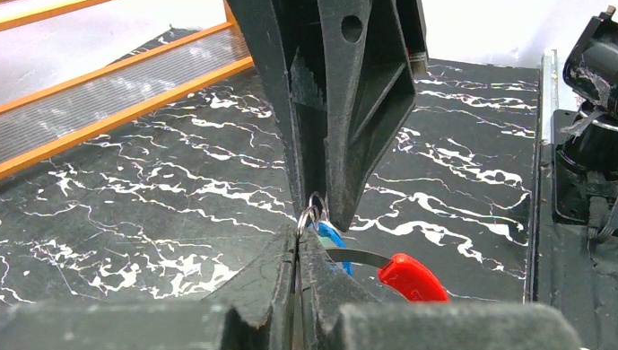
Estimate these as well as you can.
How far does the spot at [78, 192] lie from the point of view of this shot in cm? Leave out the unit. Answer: 43.4
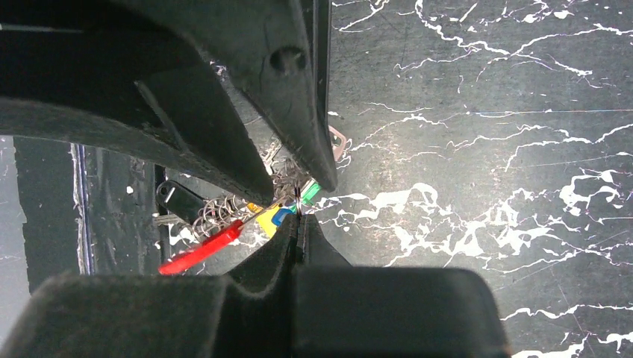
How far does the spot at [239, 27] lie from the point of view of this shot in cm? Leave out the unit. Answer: 6.2
